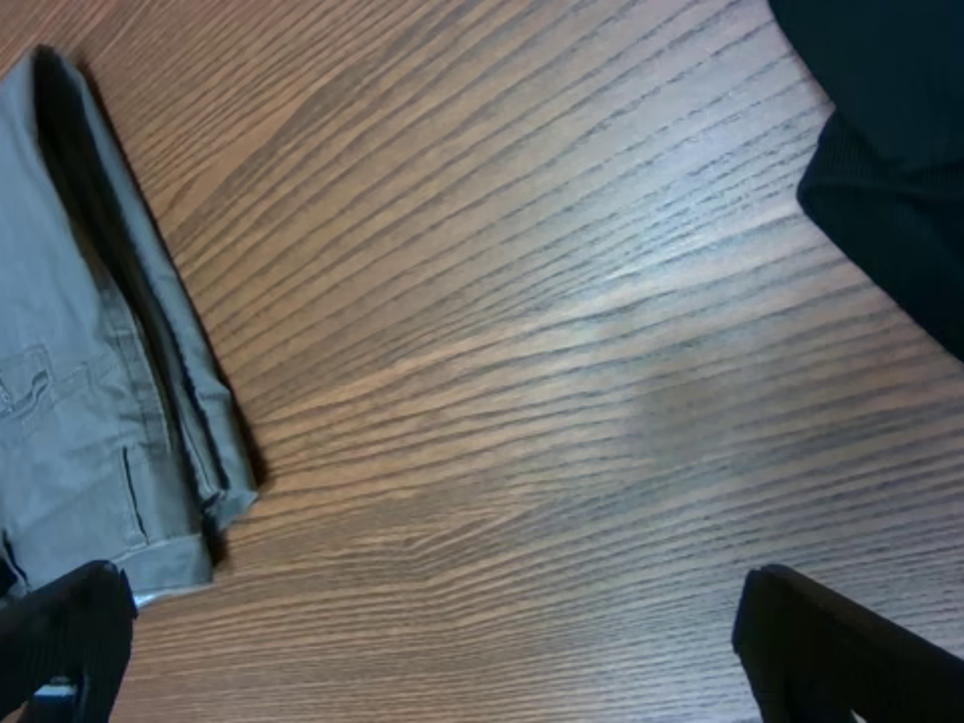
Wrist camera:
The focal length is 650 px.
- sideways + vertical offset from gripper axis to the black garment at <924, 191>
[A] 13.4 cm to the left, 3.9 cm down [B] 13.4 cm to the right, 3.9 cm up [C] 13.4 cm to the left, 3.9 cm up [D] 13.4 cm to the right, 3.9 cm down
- B
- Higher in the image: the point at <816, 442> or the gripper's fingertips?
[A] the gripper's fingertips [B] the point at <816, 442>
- B
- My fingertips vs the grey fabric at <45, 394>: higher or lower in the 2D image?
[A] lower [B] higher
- A
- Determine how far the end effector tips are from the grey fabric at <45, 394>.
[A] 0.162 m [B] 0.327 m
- B
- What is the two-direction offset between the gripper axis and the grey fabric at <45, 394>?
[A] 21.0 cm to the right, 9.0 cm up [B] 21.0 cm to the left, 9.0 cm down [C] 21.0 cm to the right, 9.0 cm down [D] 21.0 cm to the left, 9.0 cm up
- B
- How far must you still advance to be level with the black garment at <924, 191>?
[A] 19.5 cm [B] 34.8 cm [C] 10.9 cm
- C
